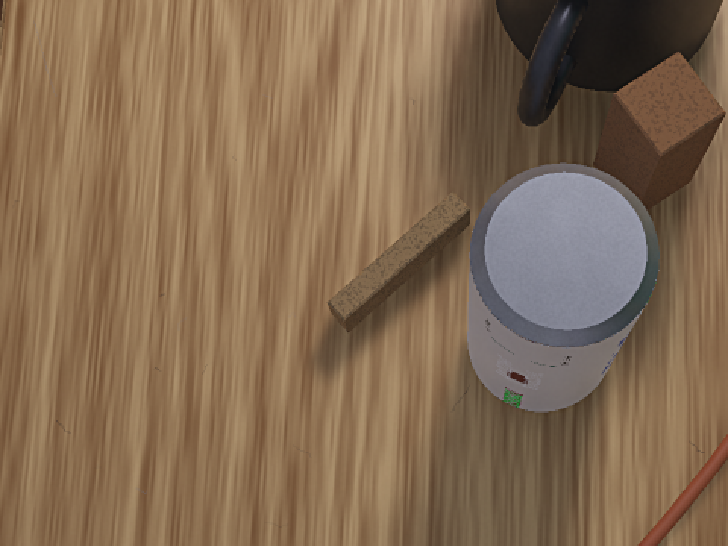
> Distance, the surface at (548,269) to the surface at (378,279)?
12.6 centimeters
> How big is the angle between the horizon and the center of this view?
76 deg
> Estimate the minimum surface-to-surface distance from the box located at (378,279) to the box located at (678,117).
5.2 centimeters
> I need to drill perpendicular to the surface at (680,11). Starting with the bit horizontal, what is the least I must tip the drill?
0 deg
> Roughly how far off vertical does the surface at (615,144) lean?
0 deg
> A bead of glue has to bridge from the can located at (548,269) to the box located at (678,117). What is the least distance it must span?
3.2 centimeters
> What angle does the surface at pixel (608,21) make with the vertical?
0 deg
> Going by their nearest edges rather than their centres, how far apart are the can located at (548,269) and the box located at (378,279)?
2.3 centimeters
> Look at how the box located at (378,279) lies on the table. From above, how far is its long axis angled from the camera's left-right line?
42 deg
